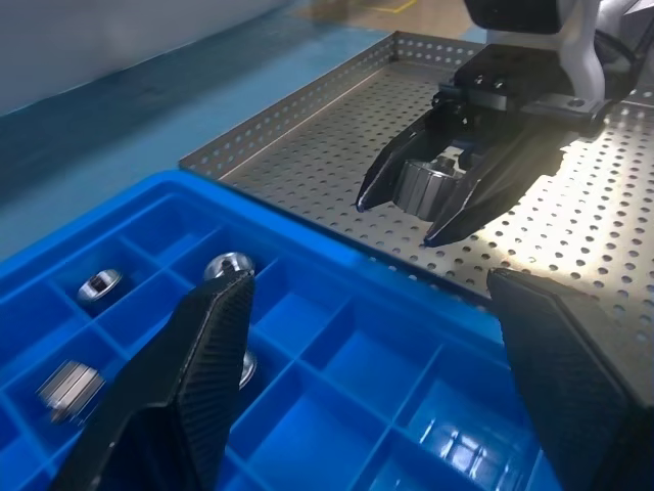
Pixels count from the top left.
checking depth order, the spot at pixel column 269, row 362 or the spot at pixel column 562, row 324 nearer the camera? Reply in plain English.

The closer one is the spot at pixel column 562, row 324.

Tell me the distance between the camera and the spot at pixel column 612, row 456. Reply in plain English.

61 mm or so.

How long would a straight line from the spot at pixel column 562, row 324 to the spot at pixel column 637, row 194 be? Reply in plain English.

Roughly 355 mm in a straight line.

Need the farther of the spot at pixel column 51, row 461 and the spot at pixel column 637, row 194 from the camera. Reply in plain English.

The spot at pixel column 637, row 194 is the farther one.

